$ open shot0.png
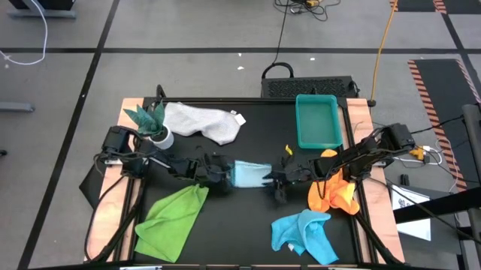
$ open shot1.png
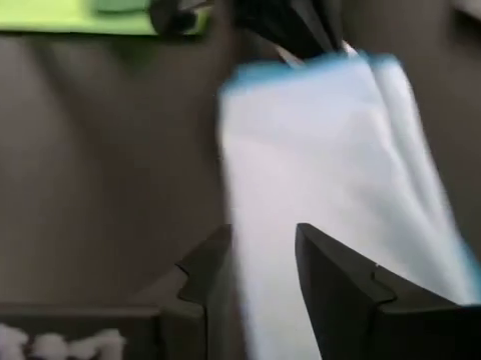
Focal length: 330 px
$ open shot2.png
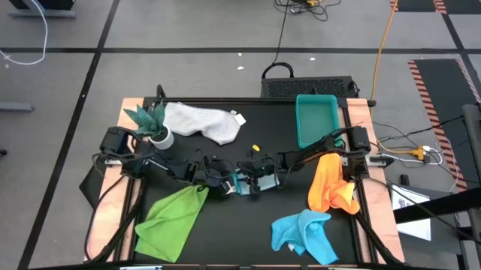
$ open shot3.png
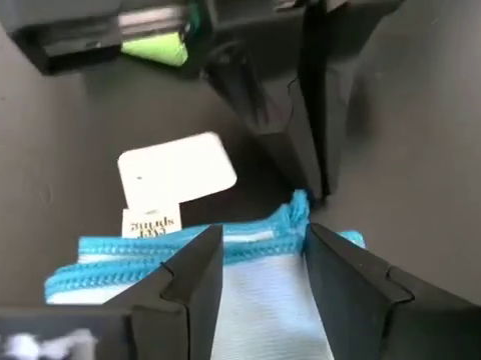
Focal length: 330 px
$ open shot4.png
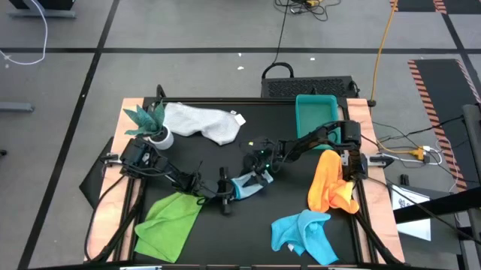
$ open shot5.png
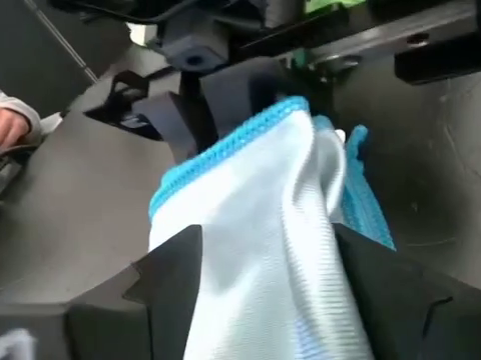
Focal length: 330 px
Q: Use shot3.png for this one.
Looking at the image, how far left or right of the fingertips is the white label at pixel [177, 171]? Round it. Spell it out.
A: left by four centimetres
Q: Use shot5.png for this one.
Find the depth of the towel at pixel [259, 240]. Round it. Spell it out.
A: ten centimetres
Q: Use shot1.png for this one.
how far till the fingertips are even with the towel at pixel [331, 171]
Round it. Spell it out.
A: eight centimetres
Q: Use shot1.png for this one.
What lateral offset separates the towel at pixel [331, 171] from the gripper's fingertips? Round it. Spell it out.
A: right by four centimetres
